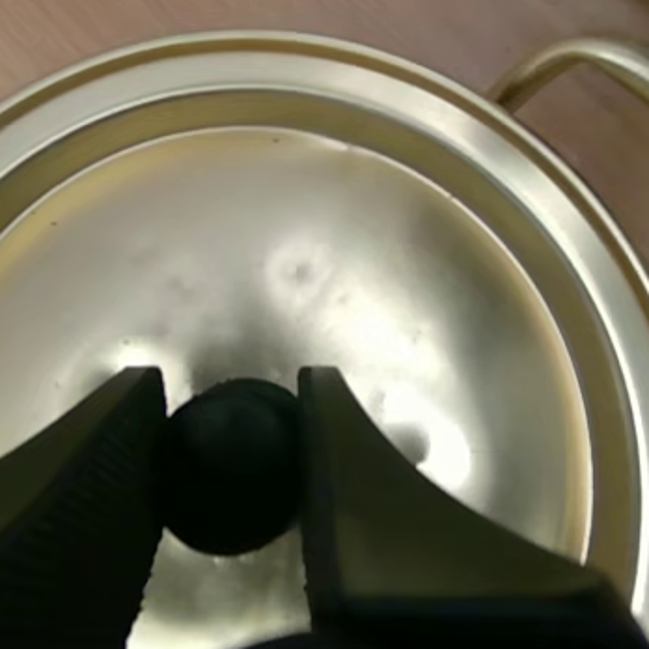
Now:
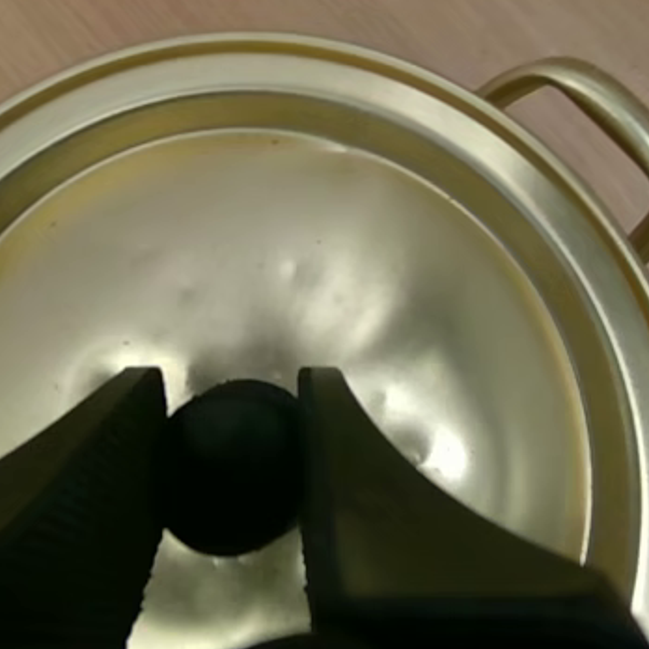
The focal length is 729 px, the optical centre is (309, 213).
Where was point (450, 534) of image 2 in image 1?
on the gripper
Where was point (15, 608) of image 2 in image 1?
on the gripper
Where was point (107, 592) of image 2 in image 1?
on the gripper
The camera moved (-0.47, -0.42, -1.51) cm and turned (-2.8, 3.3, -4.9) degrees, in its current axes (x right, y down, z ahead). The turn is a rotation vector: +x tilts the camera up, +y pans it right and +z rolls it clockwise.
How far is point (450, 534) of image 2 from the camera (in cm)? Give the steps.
Match in image 1: it moves with the camera, so can't triangulate
Depth by eye ≈ 6.7 cm
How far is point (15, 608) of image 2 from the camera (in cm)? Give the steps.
Match in image 1: it moves with the camera, so can't triangulate
Depth by eye ≈ 7.0 cm
